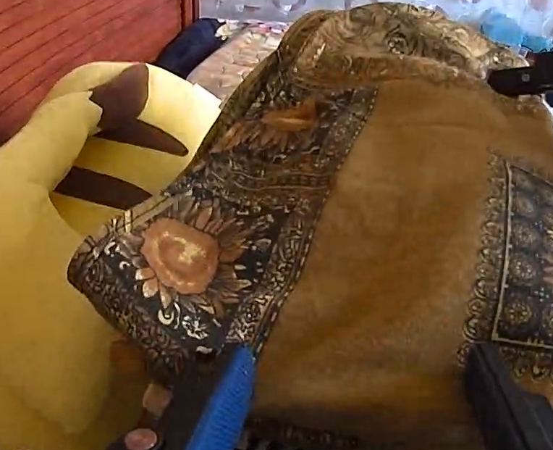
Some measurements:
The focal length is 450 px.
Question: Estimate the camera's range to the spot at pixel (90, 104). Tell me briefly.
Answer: 31.9 cm.

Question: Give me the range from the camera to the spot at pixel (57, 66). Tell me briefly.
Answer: 56.5 cm from the camera.

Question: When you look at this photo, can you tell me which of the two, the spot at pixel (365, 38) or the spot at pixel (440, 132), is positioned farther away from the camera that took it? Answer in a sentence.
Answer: It would be the spot at pixel (365, 38).

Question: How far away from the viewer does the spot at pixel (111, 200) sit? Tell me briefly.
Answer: Roughly 32.3 cm.

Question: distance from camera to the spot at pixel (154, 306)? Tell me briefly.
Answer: 14.1 cm, roughly.

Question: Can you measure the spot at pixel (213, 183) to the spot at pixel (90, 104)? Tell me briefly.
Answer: Roughly 19.1 cm.

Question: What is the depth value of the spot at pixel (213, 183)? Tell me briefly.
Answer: Roughly 19.1 cm from the viewpoint.

